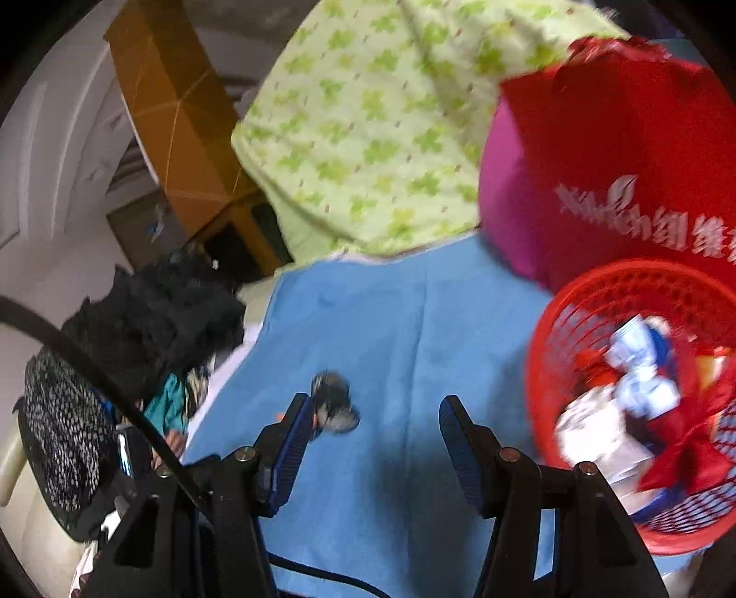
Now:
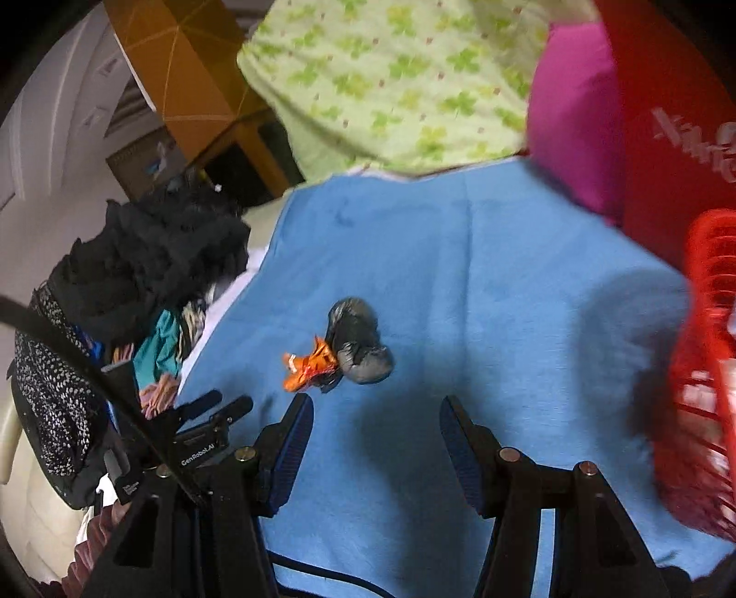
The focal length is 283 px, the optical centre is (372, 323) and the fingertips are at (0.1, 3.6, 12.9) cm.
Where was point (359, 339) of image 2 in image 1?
[333, 402]
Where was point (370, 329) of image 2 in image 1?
[342, 395]
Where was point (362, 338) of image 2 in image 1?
[336, 402]
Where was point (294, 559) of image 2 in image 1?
[293, 561]
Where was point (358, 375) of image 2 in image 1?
[333, 426]
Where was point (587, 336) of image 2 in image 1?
[506, 394]
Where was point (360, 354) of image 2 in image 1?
[334, 411]
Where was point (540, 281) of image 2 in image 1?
[474, 349]
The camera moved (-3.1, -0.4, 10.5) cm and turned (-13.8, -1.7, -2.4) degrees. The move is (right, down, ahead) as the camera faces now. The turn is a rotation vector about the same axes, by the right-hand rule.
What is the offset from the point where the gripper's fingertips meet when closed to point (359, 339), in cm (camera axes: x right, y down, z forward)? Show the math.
Match in image 1: (333, 402)
Lens distortion: too large to triangulate
Estimated depth ~ 27.6 cm
Right of the camera = (x - centre x) * depth / focal length = (359 - 372) * 27.6 / 283 = -1.3 cm
Down from the camera = (y - centre y) * depth / focal length = (339 - 323) * 27.6 / 283 = 1.6 cm
From the fingertips = (right, down, depth) - fingertips = (-1.3, 1.6, 27.6) - (0.1, 3.6, 12.9) = (-1.4, -2.0, 14.7) cm
Between the fingers? no
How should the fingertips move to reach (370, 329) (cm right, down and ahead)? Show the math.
Match in image 1: (342, 395)
Lens distortion: too large to triangulate
Estimated depth ~ 29.3 cm
Right of the camera = (x - centre x) * depth / focal length = (370 - 372) * 29.3 / 283 = -0.2 cm
Down from the camera = (y - centre y) * depth / focal length = (329 - 323) * 29.3 / 283 = 0.6 cm
From the fingertips = (right, down, depth) - fingertips = (-0.2, 0.6, 29.3) - (0.1, 3.6, 12.9) = (-0.3, -3.0, 16.4) cm
Between the fingers? no
